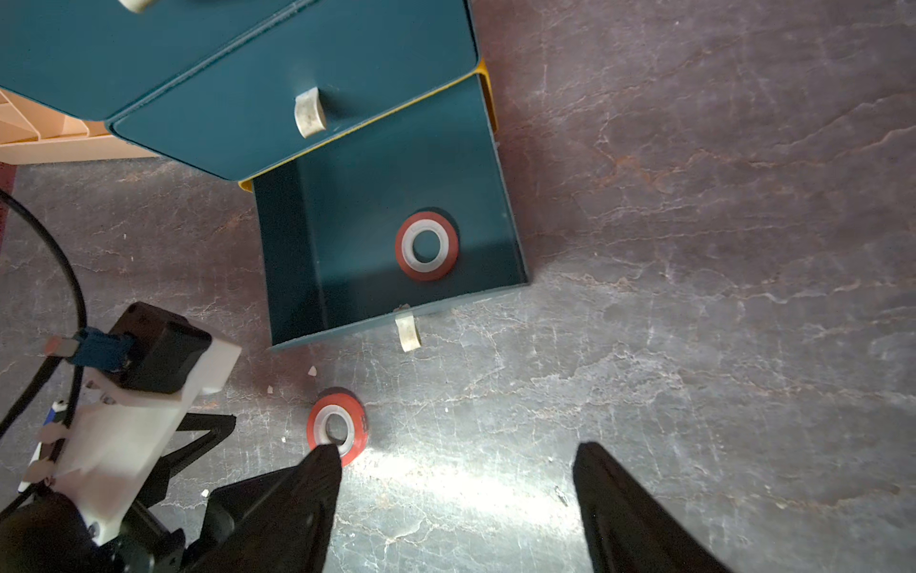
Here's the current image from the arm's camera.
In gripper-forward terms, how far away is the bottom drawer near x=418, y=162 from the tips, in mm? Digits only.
223

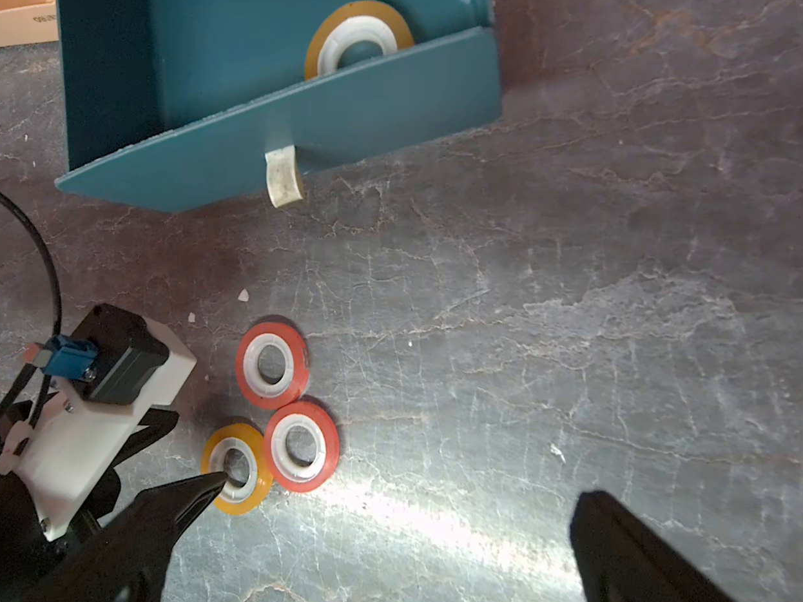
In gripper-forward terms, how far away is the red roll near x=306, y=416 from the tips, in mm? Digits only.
150

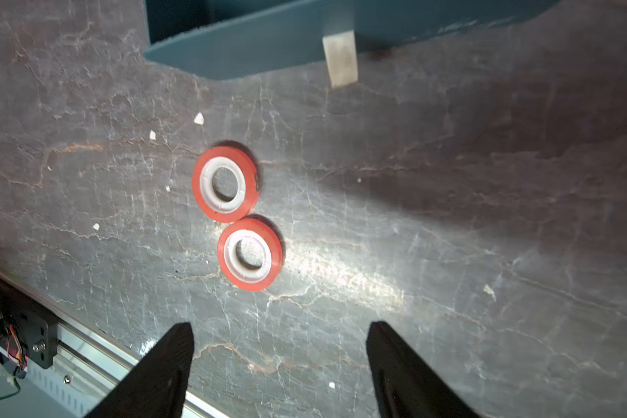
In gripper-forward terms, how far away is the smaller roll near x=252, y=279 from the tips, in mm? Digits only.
85

